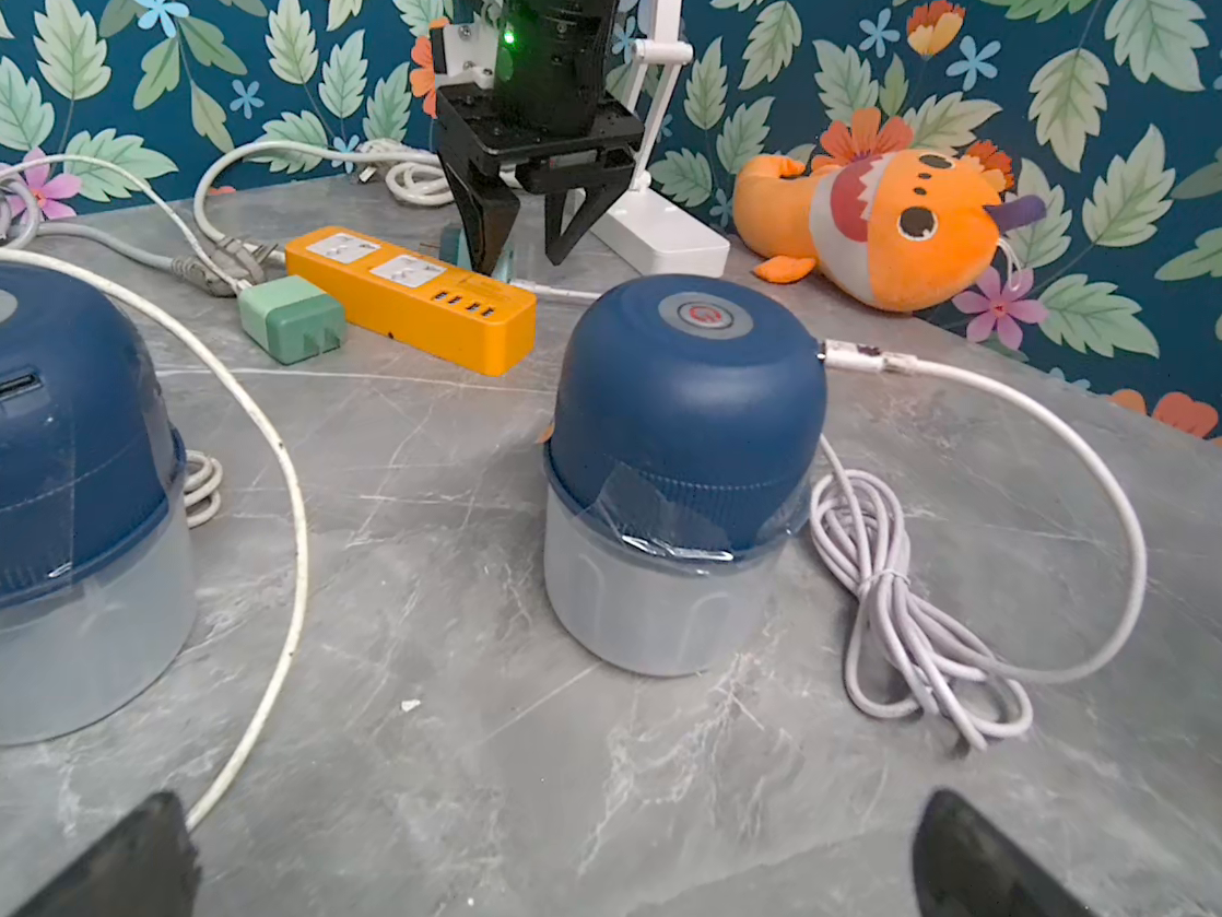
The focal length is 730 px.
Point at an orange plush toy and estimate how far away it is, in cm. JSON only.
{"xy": [896, 219], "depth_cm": 49.8}
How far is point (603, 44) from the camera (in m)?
0.364
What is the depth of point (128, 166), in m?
0.558
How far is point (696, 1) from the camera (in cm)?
65.9
